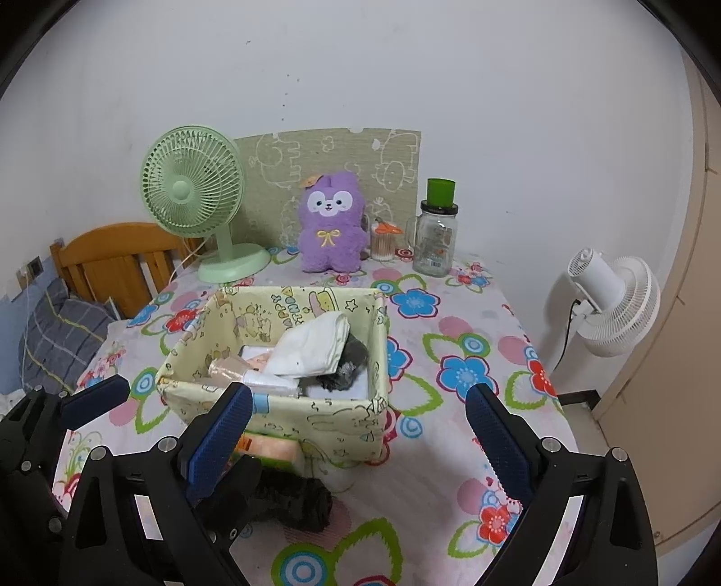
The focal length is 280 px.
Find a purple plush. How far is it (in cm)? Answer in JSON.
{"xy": [331, 226], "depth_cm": 51.2}
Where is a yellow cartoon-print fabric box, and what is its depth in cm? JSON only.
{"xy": [289, 419], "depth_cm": 19.0}
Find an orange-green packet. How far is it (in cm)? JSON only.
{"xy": [271, 449], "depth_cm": 19.1}
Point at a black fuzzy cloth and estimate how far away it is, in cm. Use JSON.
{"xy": [293, 498], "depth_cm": 17.6}
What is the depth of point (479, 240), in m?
0.627
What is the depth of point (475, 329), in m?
0.394
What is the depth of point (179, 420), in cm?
25.7
